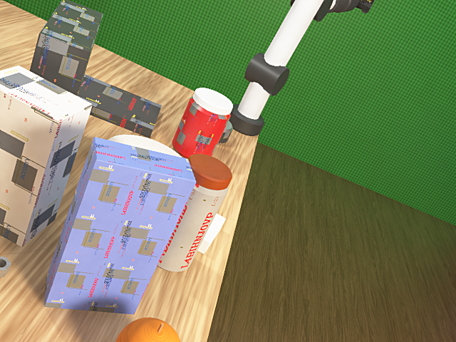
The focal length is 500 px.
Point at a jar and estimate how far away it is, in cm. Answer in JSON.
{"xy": [197, 211], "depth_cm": 56.8}
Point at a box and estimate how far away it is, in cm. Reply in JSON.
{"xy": [117, 227], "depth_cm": 46.2}
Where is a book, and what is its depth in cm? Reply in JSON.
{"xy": [120, 106], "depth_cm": 90.9}
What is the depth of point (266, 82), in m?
1.041
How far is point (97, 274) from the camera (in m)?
0.489
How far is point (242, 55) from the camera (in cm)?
325.7
